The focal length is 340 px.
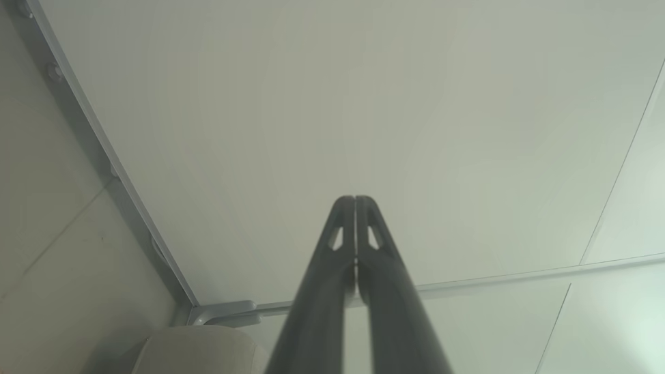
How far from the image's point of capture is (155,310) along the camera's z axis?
91.6 cm

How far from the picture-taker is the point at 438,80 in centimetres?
57.8

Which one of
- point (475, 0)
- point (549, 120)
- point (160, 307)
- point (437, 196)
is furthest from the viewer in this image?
point (160, 307)

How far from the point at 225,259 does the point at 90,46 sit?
566 mm

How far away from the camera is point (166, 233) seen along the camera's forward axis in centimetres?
85.6

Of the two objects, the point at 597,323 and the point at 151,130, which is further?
the point at 597,323

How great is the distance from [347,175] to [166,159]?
0.38 m

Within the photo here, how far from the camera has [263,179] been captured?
0.74 metres

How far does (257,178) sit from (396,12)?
0.44 meters

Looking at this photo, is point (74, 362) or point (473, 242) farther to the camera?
point (473, 242)

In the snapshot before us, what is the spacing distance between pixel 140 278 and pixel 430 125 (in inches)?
30.63

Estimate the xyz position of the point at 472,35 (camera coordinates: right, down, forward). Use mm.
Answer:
(234, -254, 524)

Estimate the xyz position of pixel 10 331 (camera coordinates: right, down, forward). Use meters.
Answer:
(-0.488, 0.219, 0.531)

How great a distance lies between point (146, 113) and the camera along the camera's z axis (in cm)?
64.4

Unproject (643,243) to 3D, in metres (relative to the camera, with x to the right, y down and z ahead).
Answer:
(0.817, 0.153, 0.809)

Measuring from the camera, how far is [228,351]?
2.147ft

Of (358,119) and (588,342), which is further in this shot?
(588,342)

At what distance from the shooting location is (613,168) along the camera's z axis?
26.73 inches

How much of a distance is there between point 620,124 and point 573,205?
21.5 centimetres

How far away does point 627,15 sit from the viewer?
1.605 ft

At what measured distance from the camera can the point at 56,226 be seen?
62.3 cm

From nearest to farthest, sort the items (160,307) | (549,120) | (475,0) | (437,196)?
(475,0), (549,120), (437,196), (160,307)

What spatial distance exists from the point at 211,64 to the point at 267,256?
0.51 metres
